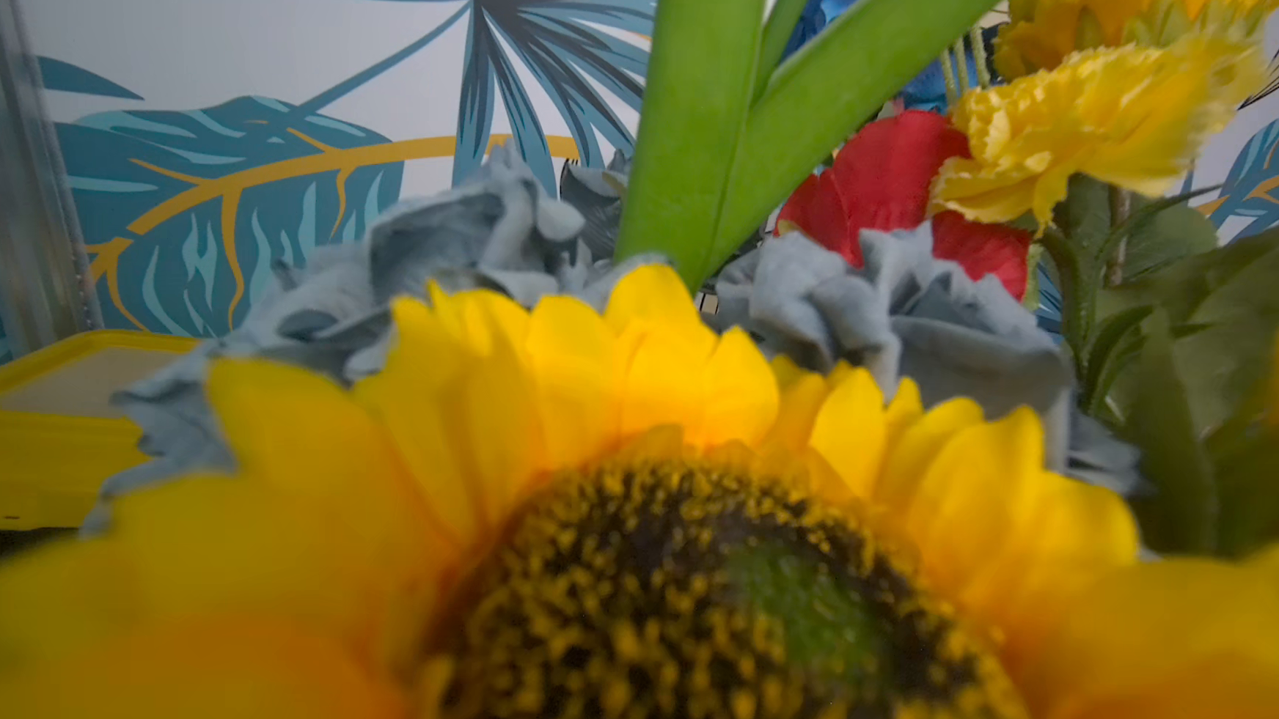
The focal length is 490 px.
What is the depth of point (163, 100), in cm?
36.1
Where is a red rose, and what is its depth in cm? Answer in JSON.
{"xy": [875, 187], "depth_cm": 15.1}
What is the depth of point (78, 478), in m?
0.28
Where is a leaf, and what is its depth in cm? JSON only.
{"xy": [703, 59], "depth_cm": 7.8}
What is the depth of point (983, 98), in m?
0.14
